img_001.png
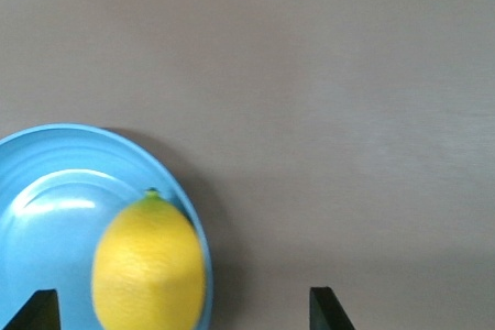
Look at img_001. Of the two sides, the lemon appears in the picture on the left.
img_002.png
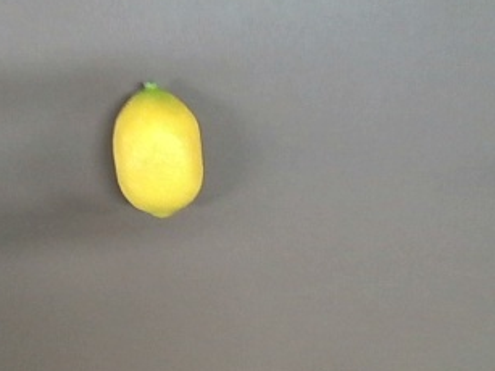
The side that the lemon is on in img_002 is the left.
